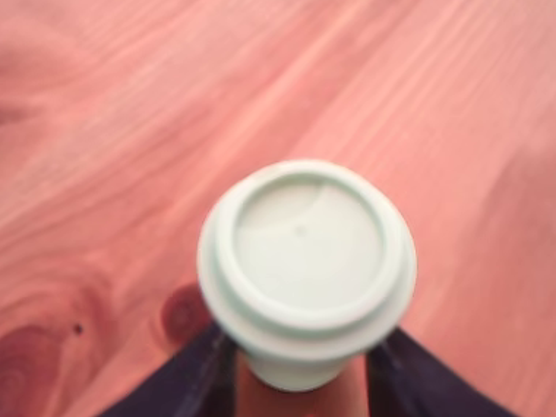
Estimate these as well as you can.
How far away does the pale green capsule located at (x=306, y=265) sit from the point where this was shot in centimetres?
Around 10.8 centimetres.
The spot at pixel (x=319, y=340) — depth in centimetres?
Depth: 10.3 centimetres.
In this picture, how far from the camera is the spot at pixel (x=228, y=106) in centimetres?
It's about 17.1 centimetres away.
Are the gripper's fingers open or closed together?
The gripper is open, with a gap between its two fingers.
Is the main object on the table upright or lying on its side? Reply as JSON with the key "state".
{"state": "upright"}
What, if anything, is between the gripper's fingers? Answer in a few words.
a pale green cup-like object
Roughly how far is the pale green capsule located at (x=306, y=265) from the spot at pixel (x=111, y=70) in the actual scene in centimetres?
Around 9.2 centimetres, point to point.
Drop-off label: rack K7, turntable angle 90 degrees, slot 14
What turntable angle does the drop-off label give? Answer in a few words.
90 degrees
